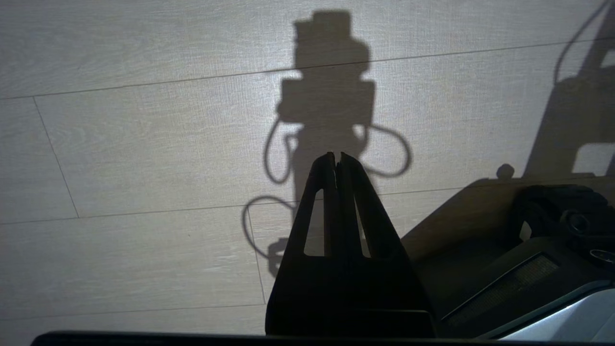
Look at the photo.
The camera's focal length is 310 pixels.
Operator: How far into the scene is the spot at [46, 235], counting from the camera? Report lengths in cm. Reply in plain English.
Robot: From the lens, the spot at [46, 235] is about 53.1 cm away.
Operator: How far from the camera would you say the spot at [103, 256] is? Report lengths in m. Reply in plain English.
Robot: The range from the camera to the spot at [103, 256] is 0.541 m.
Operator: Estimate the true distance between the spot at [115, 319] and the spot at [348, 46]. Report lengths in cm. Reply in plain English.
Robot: The distance separating the spot at [115, 319] and the spot at [348, 46] is roughly 63.8 cm.
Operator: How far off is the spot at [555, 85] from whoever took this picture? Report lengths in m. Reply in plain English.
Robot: In camera coordinates, the spot at [555, 85] has a depth of 0.431 m.
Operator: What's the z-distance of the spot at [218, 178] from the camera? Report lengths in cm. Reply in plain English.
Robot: The spot at [218, 178] has a depth from the camera of 48.7 cm.
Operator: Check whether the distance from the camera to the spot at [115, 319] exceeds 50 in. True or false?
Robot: False
